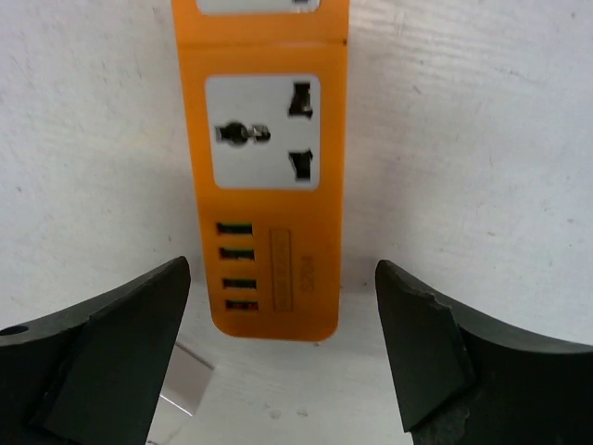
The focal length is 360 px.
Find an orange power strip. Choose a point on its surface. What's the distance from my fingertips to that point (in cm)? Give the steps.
Where the fingertips would meet: pixel (281, 268), depth ≈ 14.9 cm
Orange power strip: pixel (264, 65), depth ≈ 10.1 cm
Forward = object depth - fingertip depth = 10.1 - 14.9 = -4.8 cm
Right of the fingertips ≈ -0.3 cm
Down from the fingertips ≈ -6.2 cm
Distance = √(forward² + right² + down²) = √((-4.8)² + (-0.3)² + (-6.2)²) = 7.8 cm
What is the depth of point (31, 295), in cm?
18.5
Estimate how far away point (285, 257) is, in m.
0.125
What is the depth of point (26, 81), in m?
0.142
